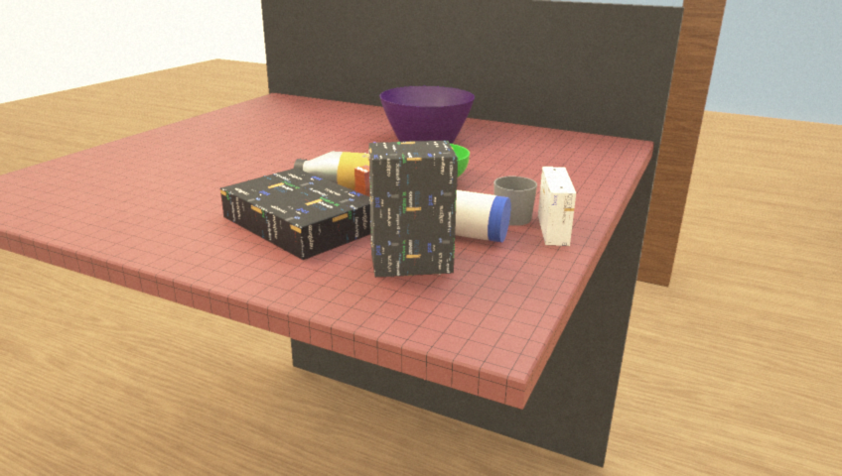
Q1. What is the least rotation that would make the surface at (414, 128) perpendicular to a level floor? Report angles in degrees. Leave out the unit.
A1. 24

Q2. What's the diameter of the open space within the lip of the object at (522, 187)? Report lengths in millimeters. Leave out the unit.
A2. 52

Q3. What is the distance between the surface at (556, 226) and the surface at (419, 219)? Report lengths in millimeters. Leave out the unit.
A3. 184

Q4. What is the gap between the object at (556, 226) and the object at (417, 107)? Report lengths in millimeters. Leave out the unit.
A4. 290

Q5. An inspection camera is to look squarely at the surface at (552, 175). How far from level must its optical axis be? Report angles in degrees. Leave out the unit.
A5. 89

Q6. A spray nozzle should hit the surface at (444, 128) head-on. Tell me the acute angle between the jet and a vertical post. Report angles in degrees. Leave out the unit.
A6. 66

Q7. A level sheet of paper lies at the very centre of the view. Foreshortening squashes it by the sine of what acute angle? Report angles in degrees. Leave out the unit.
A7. 25

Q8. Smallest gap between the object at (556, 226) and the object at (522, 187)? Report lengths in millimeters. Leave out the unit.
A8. 6

